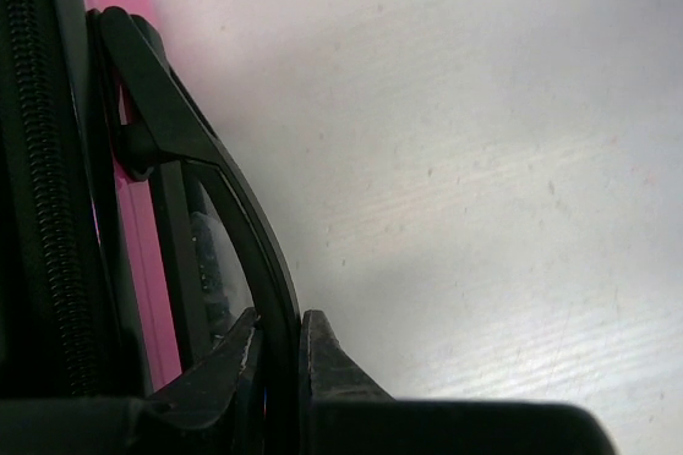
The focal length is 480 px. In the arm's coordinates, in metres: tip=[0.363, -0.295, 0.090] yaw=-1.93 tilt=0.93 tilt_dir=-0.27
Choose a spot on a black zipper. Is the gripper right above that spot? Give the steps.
Black zipper: at (39, 152)
Where the gripper would land: (289, 320)
Offset right in the image ≈ -0.058 m
Offset up in the image ≈ 0.043 m
Image right, in the arm's axes = (cos(yaw), sin(yaw)) = (cos(-1.93), sin(-1.93)) = (-0.352, -0.936)
Image up, in the arm's axes = (-sin(yaw), cos(yaw)) = (0.936, -0.352)
Move = offset right × image right + offset up × image up = -0.058 × (-0.352, -0.936) + 0.043 × (0.936, -0.352) = (0.061, 0.039) m
New position = tip + move = (0.363, -0.295) + (0.061, 0.039) = (0.424, -0.256) m
Distance to move = √(0.061² + 0.039²) = 0.072 m
Lined up (within 0.02 m)? 0.072 ≥ 0.02, so no
